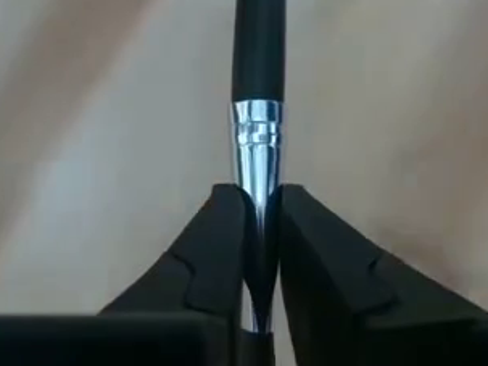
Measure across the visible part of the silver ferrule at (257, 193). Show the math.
Physical span ~ 4.1 cm
Edges: (257, 100), (257, 331)
Span in pixels = 331 - 100 = 231 px
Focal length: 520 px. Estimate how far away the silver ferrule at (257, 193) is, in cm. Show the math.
Distance = focal length * physical span / span in pixels = 520 * 4.1 / 231 = 9.2 cm
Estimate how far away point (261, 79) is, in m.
0.100
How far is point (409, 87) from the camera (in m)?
0.165
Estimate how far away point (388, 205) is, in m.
0.157
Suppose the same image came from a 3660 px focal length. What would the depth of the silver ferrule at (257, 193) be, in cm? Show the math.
Distance = focal length * physical span / span in pixels = 3660 * 4.1 / 231 = 65.0 cm
